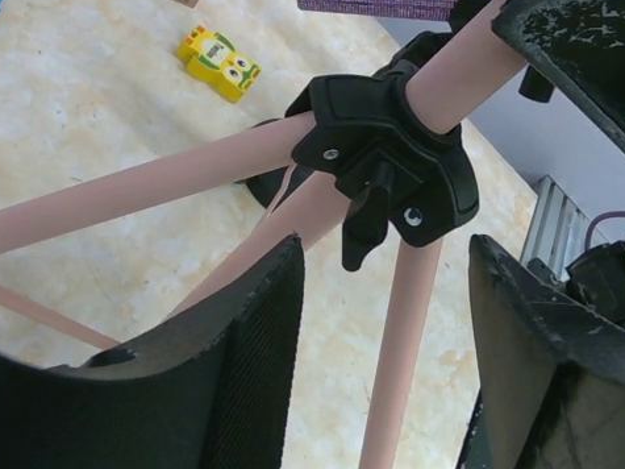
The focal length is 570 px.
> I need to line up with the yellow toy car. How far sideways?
From here, 15.5 centimeters to the left.
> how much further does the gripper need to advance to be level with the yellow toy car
The yellow toy car: 32.6 centimeters.
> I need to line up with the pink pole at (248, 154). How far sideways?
Should be 3.9 centimeters to the left.
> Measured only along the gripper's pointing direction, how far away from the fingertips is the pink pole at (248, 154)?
2.7 centimeters forward.
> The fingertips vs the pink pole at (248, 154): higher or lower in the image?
The fingertips are lower in the image.
